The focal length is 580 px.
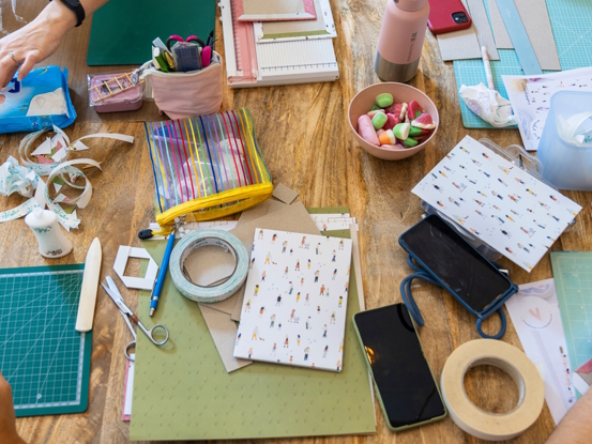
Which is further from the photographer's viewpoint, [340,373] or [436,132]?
[436,132]

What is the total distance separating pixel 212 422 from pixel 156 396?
0.10m

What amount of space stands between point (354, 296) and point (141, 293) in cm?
38

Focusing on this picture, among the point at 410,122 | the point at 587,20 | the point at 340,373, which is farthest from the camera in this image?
the point at 587,20

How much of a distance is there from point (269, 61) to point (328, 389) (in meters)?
0.73

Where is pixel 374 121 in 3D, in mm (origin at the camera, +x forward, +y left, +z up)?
(1174, -157, 203)

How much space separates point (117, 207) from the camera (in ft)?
3.73

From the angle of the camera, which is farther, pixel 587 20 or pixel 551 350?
pixel 587 20

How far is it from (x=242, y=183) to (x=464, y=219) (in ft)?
1.38

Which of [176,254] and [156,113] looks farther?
[156,113]

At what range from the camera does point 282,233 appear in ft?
3.57

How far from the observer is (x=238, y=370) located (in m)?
0.97

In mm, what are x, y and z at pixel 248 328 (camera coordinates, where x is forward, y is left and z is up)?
(991, 80, -182)

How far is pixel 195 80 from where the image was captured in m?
1.15

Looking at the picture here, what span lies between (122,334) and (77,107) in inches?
21.3

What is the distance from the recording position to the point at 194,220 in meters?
1.11

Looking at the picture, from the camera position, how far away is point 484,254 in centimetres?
108

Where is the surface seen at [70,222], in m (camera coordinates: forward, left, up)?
(1.11, 0.43, 0.00)

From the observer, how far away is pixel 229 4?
1.40m

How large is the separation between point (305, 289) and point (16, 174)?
614 mm

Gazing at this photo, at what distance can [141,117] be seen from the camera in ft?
4.12

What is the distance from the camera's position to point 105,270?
3.51ft

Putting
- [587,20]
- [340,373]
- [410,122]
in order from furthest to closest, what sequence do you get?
[587,20], [410,122], [340,373]
